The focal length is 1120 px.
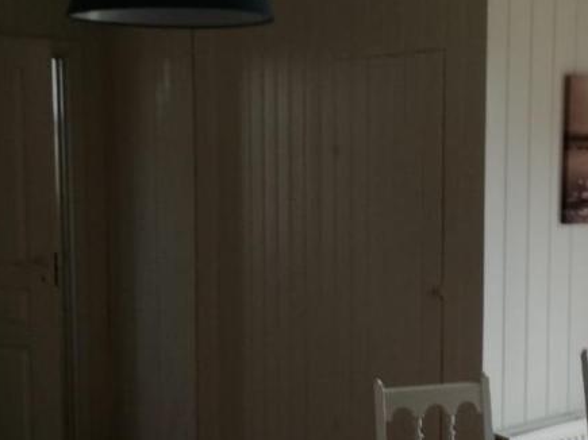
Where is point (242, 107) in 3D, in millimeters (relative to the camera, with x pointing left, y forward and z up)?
(209, 4706, 466)

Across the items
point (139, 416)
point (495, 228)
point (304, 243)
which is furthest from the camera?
point (139, 416)

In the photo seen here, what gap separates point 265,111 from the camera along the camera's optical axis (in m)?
4.56

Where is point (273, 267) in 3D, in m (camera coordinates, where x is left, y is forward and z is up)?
(0.08, 4.54, -0.20)

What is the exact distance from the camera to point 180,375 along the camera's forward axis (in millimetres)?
5127

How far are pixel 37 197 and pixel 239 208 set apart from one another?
96 centimetres

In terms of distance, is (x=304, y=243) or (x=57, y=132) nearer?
(x=304, y=243)

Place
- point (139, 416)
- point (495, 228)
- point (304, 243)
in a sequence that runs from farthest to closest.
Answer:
point (139, 416)
point (304, 243)
point (495, 228)

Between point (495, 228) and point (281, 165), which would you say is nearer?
point (495, 228)

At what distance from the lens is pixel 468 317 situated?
3.60 metres

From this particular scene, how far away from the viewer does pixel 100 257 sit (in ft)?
18.8

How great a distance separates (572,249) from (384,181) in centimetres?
70

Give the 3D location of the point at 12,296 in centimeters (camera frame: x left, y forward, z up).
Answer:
(124, 507, -34)

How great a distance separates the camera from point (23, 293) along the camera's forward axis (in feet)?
16.6

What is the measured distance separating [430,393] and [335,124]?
1.61 meters

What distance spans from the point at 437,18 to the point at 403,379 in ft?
4.08

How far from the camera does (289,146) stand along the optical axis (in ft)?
14.5

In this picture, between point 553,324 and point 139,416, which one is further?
point 139,416

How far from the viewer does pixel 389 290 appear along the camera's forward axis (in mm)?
3917

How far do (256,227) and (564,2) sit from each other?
63.1 inches

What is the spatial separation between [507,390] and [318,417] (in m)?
0.91

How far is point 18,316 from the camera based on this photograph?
507 centimetres

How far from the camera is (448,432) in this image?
9.13ft
